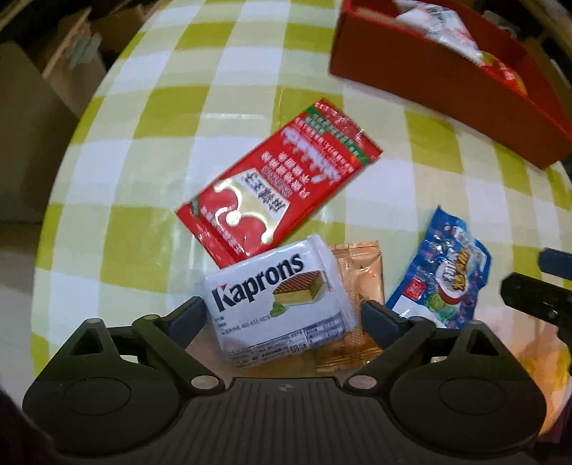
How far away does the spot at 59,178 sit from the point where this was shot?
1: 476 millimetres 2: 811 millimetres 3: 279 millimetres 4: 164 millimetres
4: 164 millimetres

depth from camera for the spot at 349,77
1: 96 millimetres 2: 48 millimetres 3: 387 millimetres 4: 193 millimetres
4: 193 millimetres

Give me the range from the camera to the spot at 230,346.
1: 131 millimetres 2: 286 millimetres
1: 131 millimetres

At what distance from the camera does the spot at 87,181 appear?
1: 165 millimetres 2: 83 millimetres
1: 165 millimetres

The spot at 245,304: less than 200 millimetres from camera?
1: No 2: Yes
2: Yes

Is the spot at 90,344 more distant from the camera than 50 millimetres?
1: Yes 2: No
1: Yes

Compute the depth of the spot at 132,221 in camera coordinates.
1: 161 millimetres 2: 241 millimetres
1: 161 millimetres

